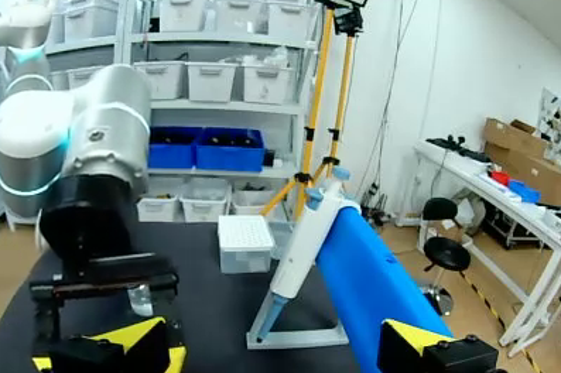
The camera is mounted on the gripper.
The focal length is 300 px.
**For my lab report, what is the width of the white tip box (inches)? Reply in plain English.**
The white tip box has a width of 4.3 inches.

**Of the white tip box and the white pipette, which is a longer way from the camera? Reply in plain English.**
In terms of distance to the camera, between the white tip box and the white pipette the larger belongs to the white tip box.

